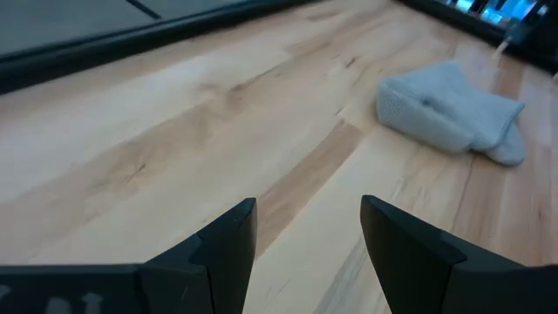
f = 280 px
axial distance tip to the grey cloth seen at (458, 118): 180mm
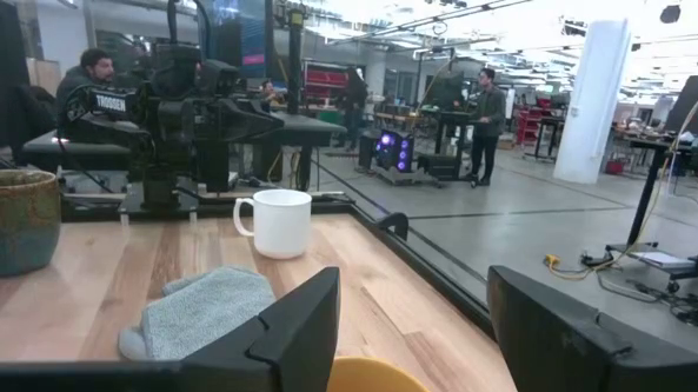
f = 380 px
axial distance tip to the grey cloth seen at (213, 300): 247mm
